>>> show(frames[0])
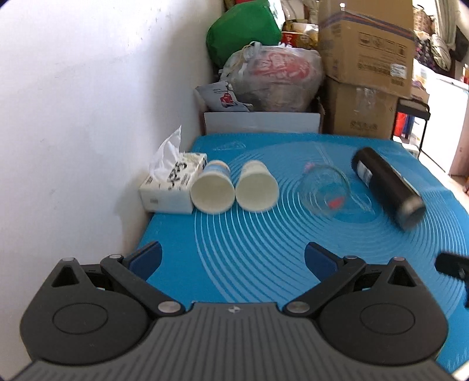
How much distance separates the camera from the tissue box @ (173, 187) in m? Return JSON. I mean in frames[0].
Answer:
{"result_m": 0.33}
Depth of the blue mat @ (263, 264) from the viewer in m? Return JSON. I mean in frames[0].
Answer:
{"result_m": 0.27}
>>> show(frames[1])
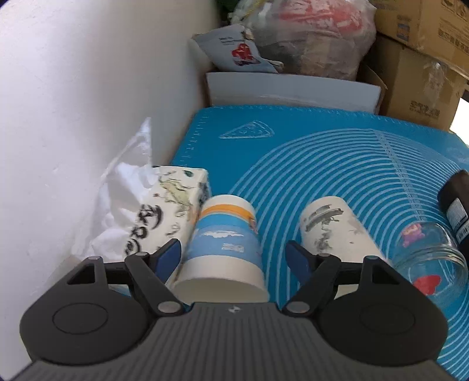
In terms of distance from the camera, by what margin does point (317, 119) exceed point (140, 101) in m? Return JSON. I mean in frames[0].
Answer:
{"result_m": 0.29}
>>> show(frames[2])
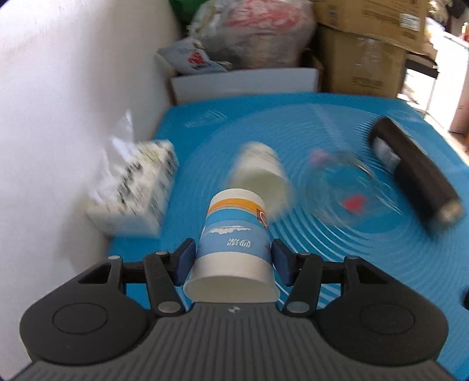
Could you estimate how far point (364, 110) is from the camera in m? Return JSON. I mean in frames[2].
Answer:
{"result_m": 0.43}
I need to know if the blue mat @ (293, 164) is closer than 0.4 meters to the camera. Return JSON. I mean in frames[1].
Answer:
{"result": true}
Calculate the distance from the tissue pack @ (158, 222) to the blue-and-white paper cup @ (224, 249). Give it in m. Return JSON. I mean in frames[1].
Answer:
{"result_m": 0.06}
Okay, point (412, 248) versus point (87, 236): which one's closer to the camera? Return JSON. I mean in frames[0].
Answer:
{"result": "point (87, 236)"}
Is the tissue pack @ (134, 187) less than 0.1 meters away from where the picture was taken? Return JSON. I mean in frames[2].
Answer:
{"result": false}
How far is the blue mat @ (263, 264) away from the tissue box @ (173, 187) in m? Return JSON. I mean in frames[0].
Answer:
{"result_m": 0.18}
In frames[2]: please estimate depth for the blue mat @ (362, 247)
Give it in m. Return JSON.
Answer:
{"result_m": 0.21}
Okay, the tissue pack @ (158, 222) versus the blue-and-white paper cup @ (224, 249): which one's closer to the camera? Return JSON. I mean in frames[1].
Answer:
{"result": "blue-and-white paper cup"}
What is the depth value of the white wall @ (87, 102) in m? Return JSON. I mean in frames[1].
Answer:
{"result_m": 0.15}
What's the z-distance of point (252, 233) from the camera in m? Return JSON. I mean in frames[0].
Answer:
{"result_m": 0.32}
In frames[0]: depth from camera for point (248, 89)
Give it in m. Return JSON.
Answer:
{"result_m": 0.65}
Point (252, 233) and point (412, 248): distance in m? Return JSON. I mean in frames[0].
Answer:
{"result_m": 0.26}
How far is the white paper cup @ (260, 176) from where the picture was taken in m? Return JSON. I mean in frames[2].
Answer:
{"result_m": 0.22}
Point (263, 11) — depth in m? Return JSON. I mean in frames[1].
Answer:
{"result_m": 0.36}
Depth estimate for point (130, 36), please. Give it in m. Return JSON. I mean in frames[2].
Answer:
{"result_m": 0.30}
